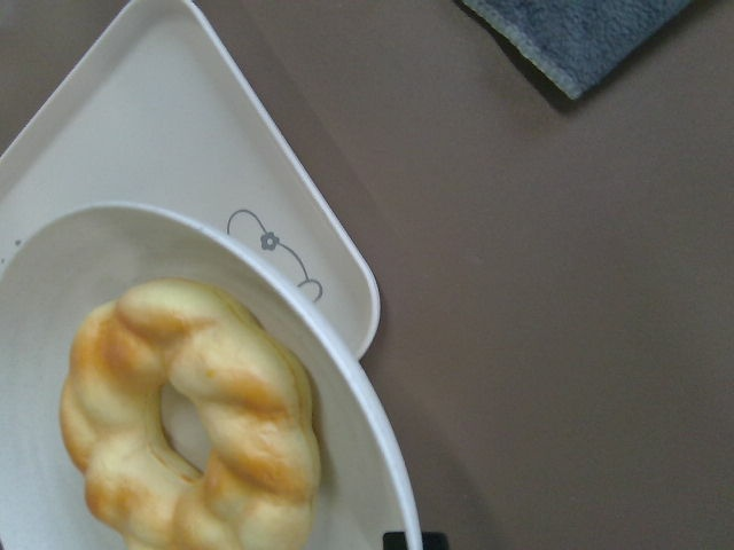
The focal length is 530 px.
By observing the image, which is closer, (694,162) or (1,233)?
(694,162)

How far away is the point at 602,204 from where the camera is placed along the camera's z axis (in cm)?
21.7

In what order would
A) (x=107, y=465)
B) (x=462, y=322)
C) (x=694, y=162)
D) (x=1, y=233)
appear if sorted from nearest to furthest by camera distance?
(x=107, y=465) < (x=694, y=162) < (x=462, y=322) < (x=1, y=233)

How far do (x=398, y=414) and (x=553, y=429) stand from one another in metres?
0.07

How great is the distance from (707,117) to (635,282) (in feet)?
0.22

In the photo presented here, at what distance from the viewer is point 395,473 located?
0.14 meters

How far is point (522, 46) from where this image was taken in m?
0.22

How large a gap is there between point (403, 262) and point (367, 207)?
32mm

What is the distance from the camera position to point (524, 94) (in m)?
0.22

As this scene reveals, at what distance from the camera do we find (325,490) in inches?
7.09

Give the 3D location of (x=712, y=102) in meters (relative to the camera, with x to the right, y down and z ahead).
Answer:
(0.131, -0.065, 0.201)

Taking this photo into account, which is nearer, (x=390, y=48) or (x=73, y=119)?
(x=390, y=48)

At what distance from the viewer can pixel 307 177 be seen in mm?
261

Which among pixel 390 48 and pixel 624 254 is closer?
pixel 624 254

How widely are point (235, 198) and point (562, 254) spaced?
0.16m

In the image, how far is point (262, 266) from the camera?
0.515 feet

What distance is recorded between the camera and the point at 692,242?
0.21 meters

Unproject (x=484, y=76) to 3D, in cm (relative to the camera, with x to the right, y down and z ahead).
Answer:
(5.0, -8.5, 22.9)

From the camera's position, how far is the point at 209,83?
279mm

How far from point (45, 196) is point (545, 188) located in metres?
0.29

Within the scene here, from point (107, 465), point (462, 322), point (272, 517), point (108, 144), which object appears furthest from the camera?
point (108, 144)

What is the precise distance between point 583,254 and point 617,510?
109 mm

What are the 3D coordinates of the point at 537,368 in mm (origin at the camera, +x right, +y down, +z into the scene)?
(74, 42, 231)
